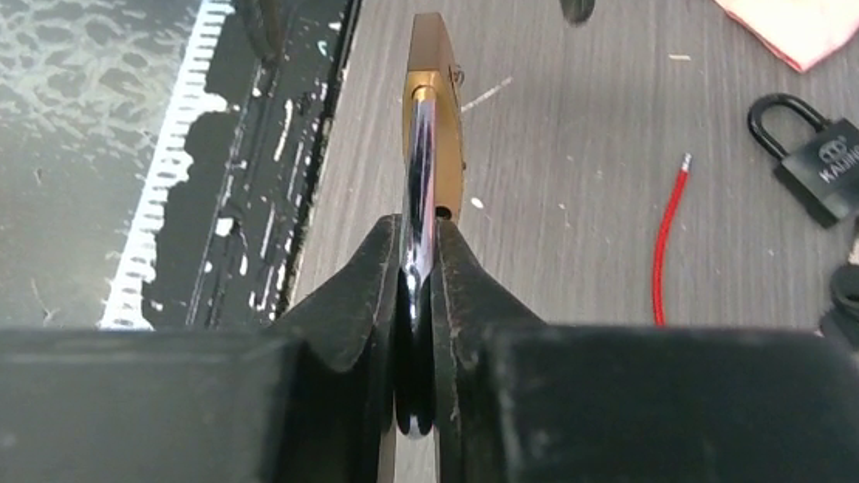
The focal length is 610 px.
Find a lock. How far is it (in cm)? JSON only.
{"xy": [841, 167], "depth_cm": 36.3}
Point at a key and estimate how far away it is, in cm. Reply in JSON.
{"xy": [855, 333], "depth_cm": 34.8}
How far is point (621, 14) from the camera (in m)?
0.449
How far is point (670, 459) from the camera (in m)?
0.030
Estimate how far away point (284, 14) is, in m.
0.496
